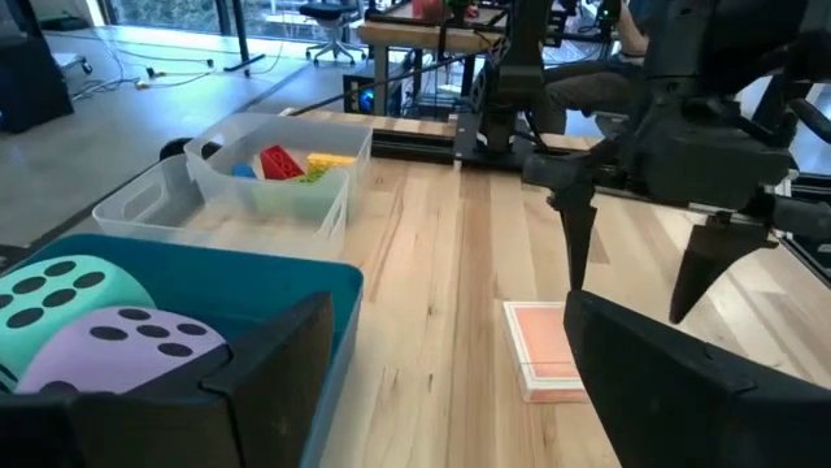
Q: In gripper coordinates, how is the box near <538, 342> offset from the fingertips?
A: right by 8.6cm, down by 13.9cm, forward by 19.3cm
